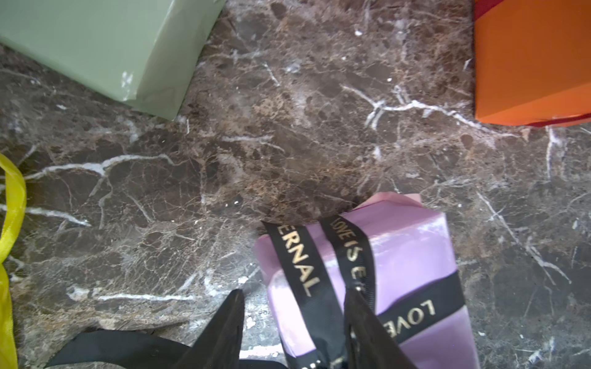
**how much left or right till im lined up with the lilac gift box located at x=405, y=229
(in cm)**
For the fingers to line up with the lilac gift box located at x=405, y=229, the hand should shift 7.6 centimeters to the right.

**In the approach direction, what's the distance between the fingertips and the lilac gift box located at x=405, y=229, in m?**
The approach-axis offset between the TCP and the lilac gift box located at x=405, y=229 is 0.049 meters.

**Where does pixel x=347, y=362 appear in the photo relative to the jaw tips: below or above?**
Pixel x=347, y=362 appears below the jaw tips in the photo.

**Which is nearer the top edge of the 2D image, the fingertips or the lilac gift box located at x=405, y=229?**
The lilac gift box located at x=405, y=229 is nearer the top of the 2D image than the fingertips.

